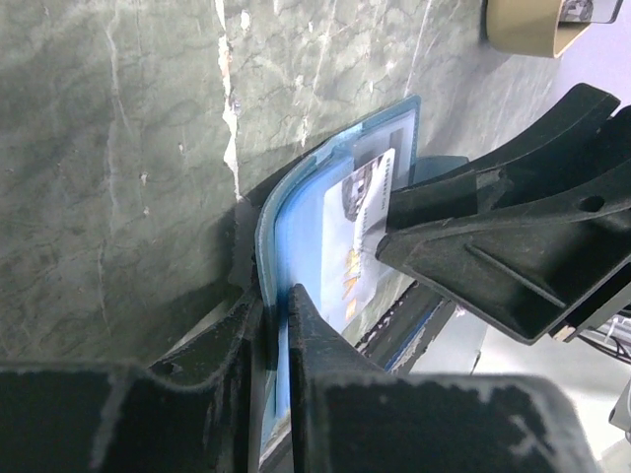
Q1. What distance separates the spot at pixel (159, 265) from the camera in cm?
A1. The spot at pixel (159, 265) lies at roughly 12.1 cm from the camera.

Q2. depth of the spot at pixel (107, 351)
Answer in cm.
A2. The range from the camera to the spot at pixel (107, 351) is 11.5 cm.

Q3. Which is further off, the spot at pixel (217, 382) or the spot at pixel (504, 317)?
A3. In terms of distance to the camera, between the spot at pixel (217, 382) and the spot at pixel (504, 317) the larger belongs to the spot at pixel (504, 317).

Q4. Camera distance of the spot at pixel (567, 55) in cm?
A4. From the viewpoint of this photo, the spot at pixel (567, 55) is 62.1 cm away.

